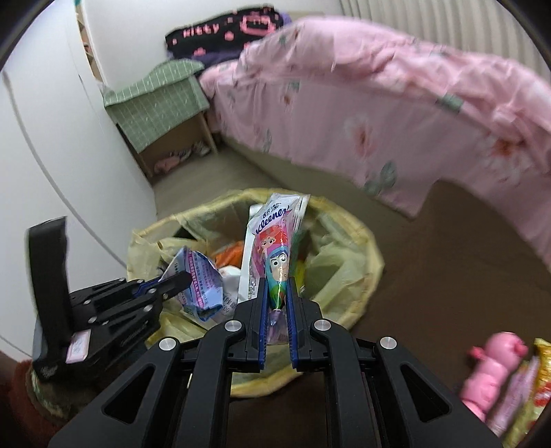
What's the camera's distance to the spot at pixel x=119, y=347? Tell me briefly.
Looks like 9.3 cm.
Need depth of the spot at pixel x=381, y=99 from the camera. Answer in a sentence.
The camera is 31.8 cm from the spot at pixel x=381, y=99.
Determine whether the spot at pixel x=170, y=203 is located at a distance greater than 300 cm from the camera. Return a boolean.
False
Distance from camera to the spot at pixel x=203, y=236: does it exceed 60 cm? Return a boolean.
False
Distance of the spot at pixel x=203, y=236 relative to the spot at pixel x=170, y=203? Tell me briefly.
Close to 115.6 cm.
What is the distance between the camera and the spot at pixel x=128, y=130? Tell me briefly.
101.9 cm or so.
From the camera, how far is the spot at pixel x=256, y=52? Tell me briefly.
55.1 cm or so.
